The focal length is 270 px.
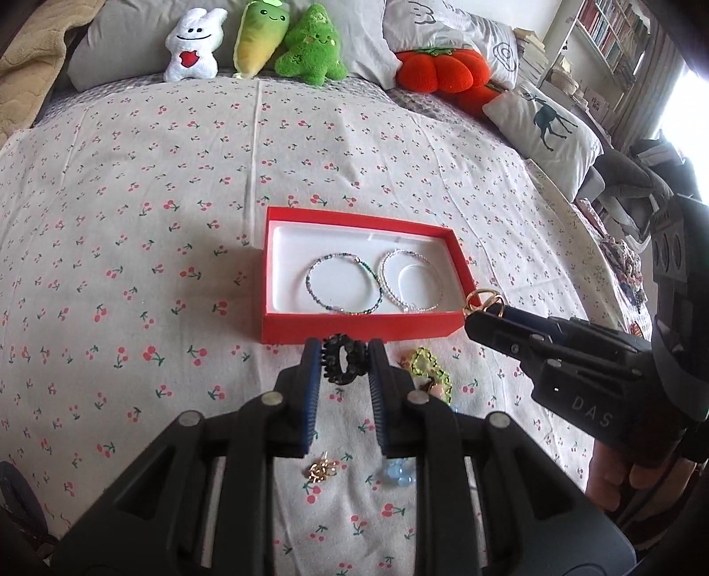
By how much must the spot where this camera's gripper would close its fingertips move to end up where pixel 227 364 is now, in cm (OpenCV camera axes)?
(-8.3, 2.7, 4.7)

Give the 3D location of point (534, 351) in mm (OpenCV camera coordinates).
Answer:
(91, 34, 103)

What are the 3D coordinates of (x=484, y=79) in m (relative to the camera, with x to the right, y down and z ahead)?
(0.436, -0.615, 0.585)

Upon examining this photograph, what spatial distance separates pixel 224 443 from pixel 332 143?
1.190ft

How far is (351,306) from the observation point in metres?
0.202

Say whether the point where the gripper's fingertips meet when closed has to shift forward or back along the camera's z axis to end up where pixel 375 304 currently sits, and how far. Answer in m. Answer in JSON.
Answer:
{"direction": "forward", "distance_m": 0.079}

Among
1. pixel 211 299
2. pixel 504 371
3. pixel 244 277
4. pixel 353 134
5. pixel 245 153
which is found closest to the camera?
pixel 211 299

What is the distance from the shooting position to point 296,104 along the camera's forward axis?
13.62 inches

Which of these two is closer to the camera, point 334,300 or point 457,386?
point 334,300

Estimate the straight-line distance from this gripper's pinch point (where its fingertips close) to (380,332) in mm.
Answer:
83

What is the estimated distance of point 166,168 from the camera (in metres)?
0.255

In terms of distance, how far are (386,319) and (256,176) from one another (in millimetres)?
216

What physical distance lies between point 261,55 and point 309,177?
367mm

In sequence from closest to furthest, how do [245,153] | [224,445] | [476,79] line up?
[224,445]
[245,153]
[476,79]

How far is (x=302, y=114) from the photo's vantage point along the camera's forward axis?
1.124ft

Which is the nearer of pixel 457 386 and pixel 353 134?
pixel 457 386

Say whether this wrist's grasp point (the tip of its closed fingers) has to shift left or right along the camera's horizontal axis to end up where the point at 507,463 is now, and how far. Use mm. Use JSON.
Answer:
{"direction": "right", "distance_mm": 40}

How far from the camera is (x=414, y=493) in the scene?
0.158 meters

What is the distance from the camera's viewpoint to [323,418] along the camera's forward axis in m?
0.182

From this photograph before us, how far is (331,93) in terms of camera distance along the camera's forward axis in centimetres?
39.5

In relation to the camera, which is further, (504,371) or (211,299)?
(504,371)

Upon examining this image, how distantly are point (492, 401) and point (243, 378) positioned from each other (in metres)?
0.230

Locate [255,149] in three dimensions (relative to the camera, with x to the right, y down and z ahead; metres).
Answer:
(-0.110, -0.165, 0.307)

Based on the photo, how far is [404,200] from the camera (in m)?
0.341

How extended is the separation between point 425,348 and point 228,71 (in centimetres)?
60.4

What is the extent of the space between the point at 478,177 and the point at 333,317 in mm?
432

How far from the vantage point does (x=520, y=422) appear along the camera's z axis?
21.3 centimetres
